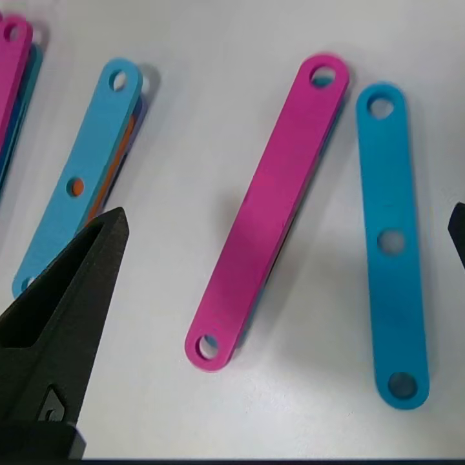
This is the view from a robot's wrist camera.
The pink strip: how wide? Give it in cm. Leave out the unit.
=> 2.1
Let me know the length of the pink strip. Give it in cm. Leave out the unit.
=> 12.9
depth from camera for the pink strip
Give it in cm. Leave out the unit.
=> 15.9
